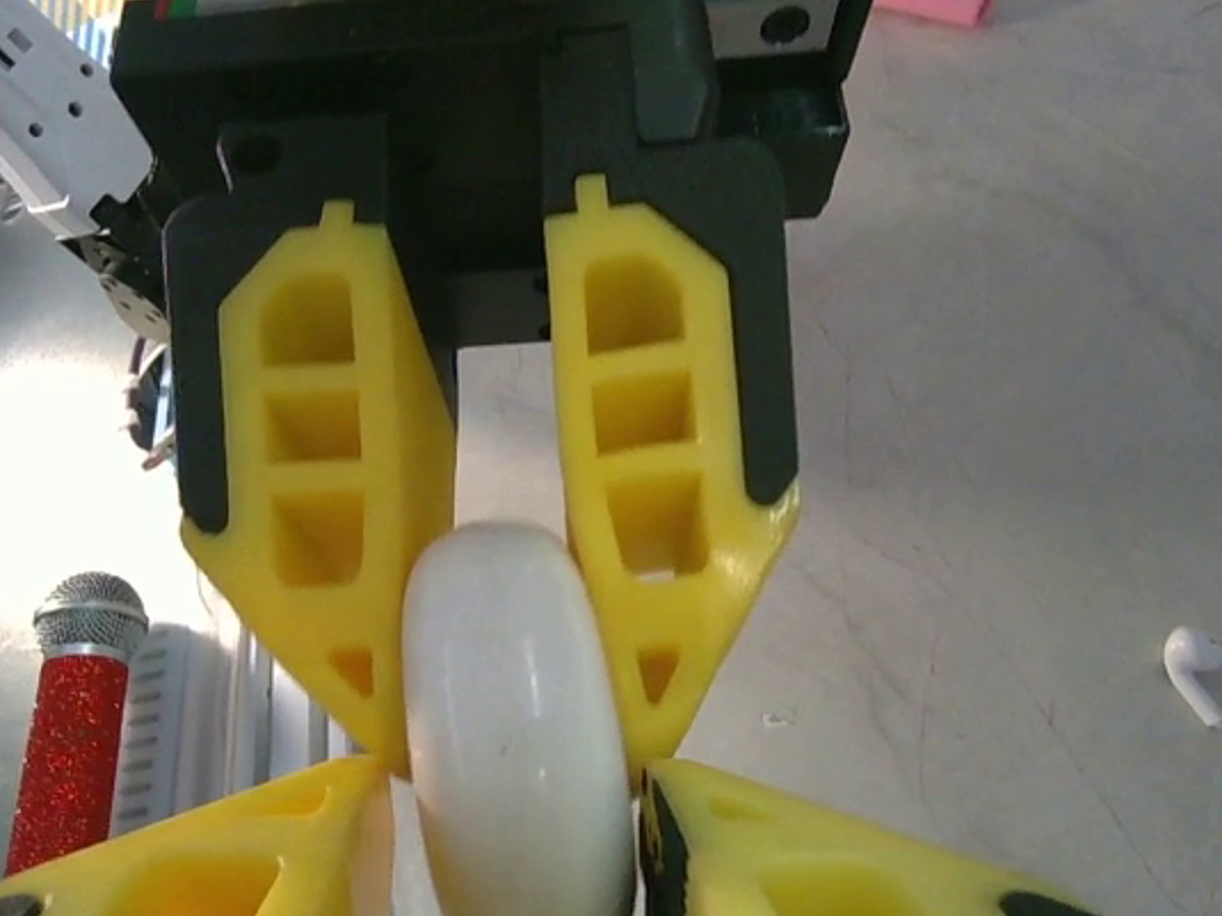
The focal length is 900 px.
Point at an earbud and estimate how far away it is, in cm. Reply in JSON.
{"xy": [1191, 649], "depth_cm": 29.6}
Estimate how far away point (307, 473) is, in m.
0.096
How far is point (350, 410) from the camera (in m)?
0.098
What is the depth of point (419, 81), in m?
0.106
